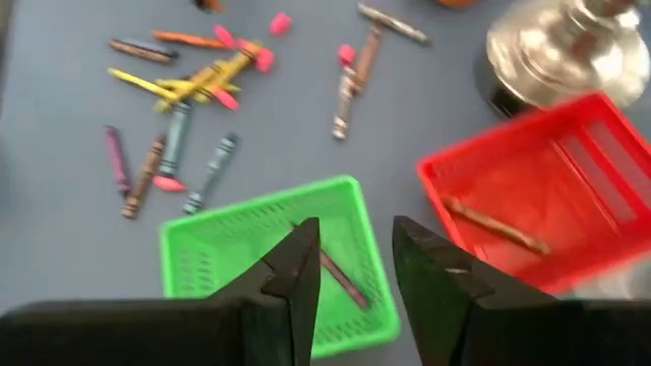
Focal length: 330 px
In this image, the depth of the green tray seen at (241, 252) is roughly 28.9 cm.
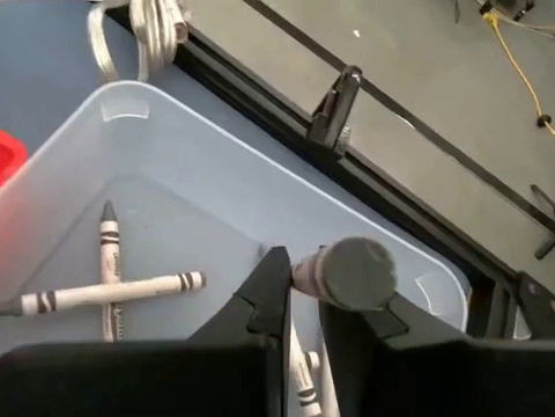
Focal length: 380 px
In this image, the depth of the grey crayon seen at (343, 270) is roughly 6.5 cm.
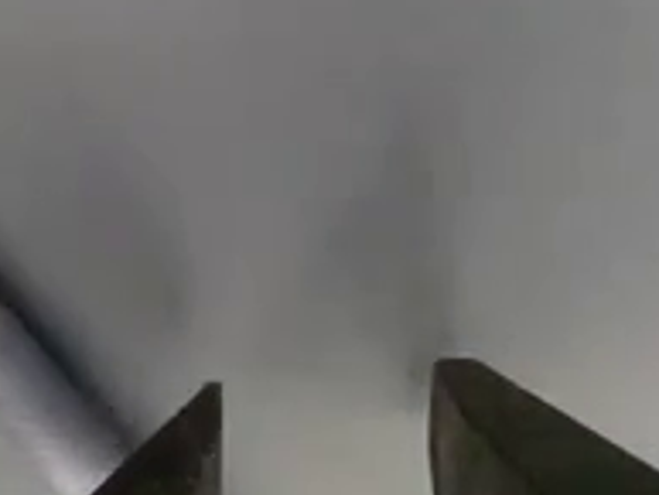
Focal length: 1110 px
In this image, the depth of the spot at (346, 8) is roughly 9.8 cm.
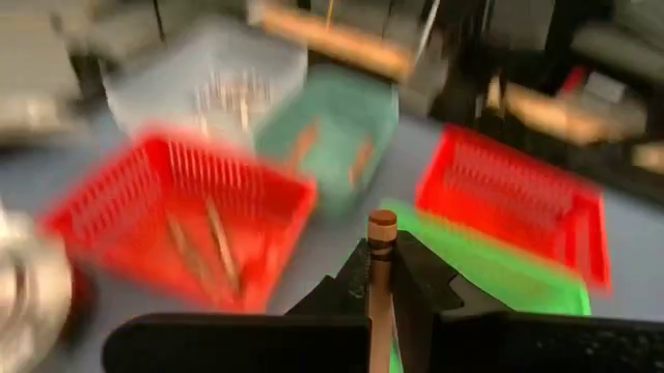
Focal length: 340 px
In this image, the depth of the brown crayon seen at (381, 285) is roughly 8.7 cm.
